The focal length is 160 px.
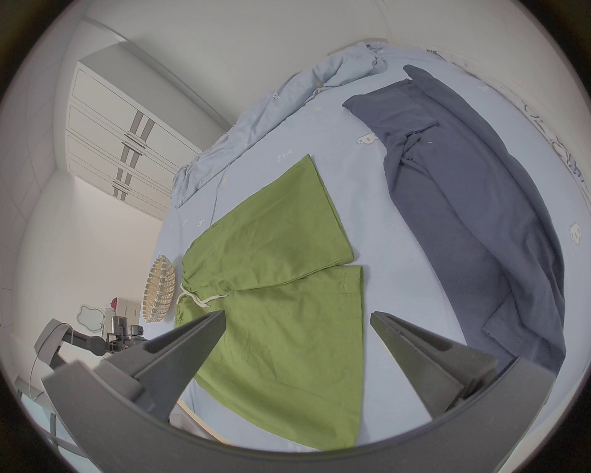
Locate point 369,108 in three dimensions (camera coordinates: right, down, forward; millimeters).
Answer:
(170, -288, 278)

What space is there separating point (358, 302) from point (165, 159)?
1748 mm

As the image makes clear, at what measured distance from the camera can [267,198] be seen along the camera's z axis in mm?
341

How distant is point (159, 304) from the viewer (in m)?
0.401

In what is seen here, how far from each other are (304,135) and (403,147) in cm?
28.0

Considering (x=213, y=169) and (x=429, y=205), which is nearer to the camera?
(x=429, y=205)

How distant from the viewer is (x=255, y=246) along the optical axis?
0.281m

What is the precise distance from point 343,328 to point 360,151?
1.004 feet

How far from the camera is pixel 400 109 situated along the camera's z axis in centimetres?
23.7

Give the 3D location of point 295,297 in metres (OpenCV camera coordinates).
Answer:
(0.001, 0.087, 0.220)

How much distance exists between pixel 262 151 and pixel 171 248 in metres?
0.635

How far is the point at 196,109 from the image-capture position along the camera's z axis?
3.624 ft

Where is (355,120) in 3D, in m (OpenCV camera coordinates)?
(0.148, -0.279, 0.319)

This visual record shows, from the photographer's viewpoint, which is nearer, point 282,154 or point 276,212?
point 276,212

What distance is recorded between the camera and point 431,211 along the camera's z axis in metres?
0.169

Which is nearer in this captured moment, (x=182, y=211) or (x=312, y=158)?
(x=312, y=158)

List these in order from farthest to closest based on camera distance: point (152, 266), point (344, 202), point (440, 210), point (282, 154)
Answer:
point (152, 266), point (282, 154), point (344, 202), point (440, 210)

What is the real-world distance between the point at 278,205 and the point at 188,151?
1.340m

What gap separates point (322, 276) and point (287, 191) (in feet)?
0.640

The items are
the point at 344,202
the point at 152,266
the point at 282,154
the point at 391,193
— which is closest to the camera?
the point at 391,193

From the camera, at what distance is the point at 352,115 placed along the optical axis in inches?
13.11

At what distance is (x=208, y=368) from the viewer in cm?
24.5

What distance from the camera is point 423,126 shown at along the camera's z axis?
20.1 cm
